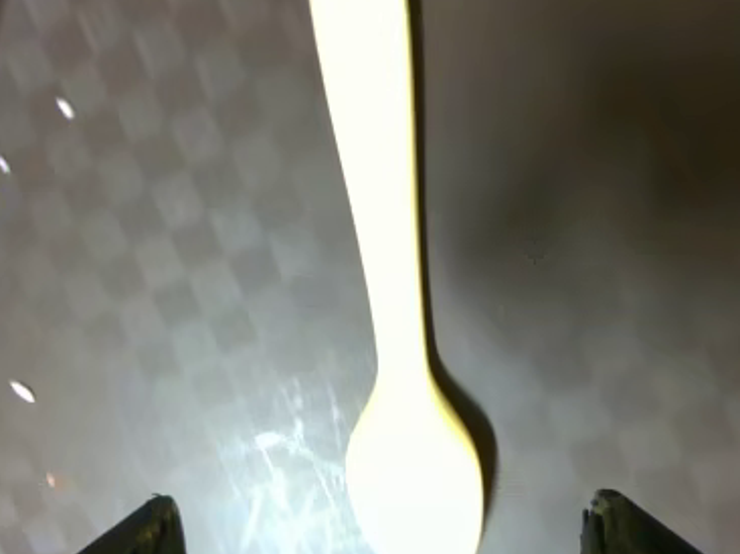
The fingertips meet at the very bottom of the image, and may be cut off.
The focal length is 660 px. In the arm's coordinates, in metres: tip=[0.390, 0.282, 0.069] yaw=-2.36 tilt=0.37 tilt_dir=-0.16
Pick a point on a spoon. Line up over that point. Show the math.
Spoon: at (411, 453)
Where the gripper would land: (436, 414)
Gap right in the image ≈ -0.006 m
Gap up in the image ≈ -0.011 m
Image right, in the arm's axes = (cos(yaw), sin(yaw)) = (cos(-2.36), sin(-2.36)) = (-0.710, -0.704)
Image up, in the arm's axes = (-sin(yaw), cos(yaw)) = (0.704, -0.710)
Move = gap right * image right + gap up * image up = -0.006 * (-0.710, -0.704) + (-0.011) * (0.704, -0.710) = (-0.003, 0.012) m
Target = tip + move = (0.390, 0.282) + (-0.003, 0.012) = (0.387, 0.294) m
Length of the move = sqrt((-0.003)^2 + 0.012^2) = 0.012 m
Lined up already (within 0.02 m)? 0.012 < 0.02, so yes
